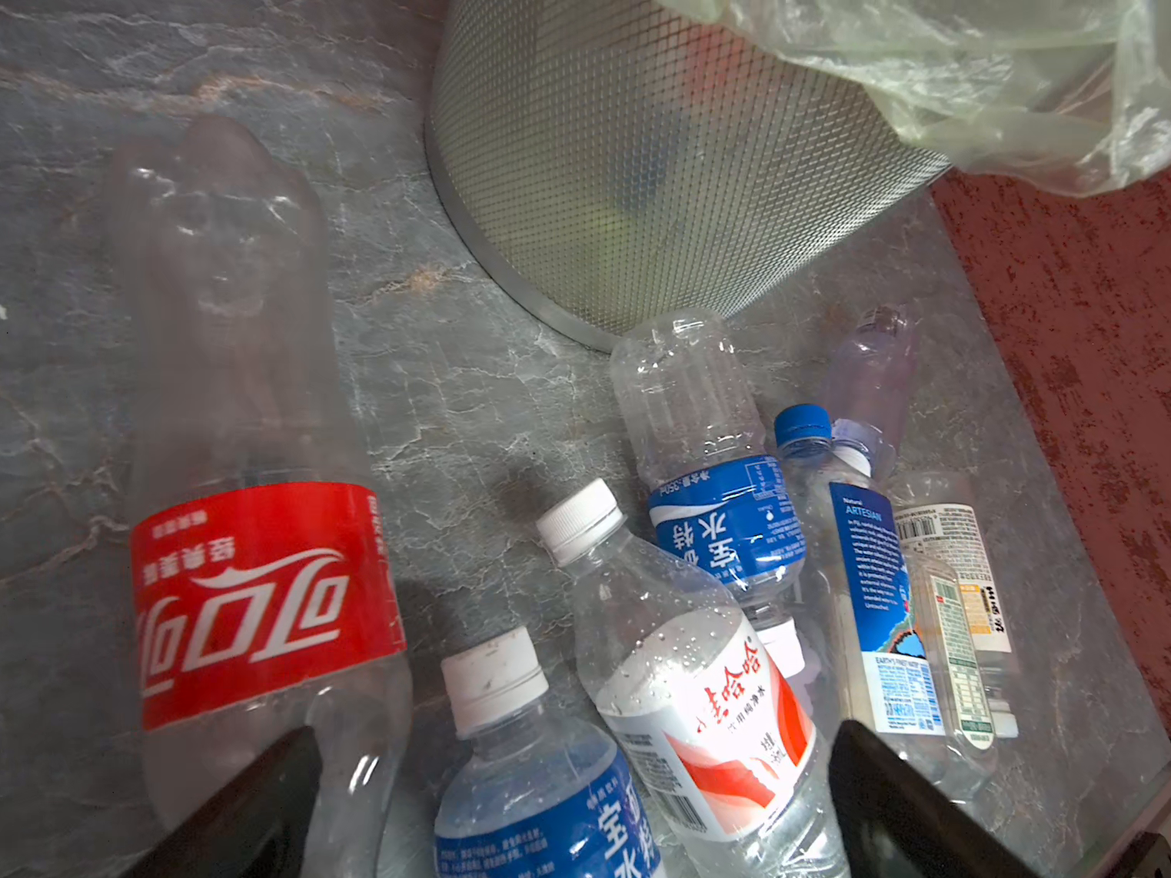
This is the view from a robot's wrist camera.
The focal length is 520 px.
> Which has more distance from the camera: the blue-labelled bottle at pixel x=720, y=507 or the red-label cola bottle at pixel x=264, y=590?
Looks like the blue-labelled bottle.
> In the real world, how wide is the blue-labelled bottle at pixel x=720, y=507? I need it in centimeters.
roughly 5.8 cm
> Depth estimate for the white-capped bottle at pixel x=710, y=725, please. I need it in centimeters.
17.7 cm or so.
